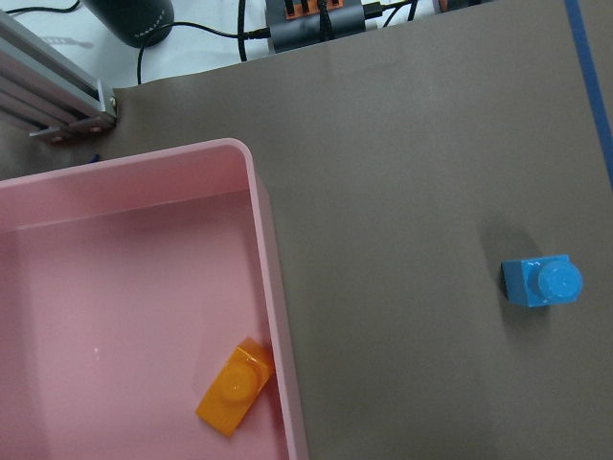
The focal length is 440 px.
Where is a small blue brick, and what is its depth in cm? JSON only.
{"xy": [539, 282], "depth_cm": 27.9}
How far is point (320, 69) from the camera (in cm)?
35.8
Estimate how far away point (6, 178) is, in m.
0.374
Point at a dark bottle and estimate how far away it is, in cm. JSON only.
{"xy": [130, 19], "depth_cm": 44.0}
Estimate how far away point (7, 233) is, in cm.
36.9
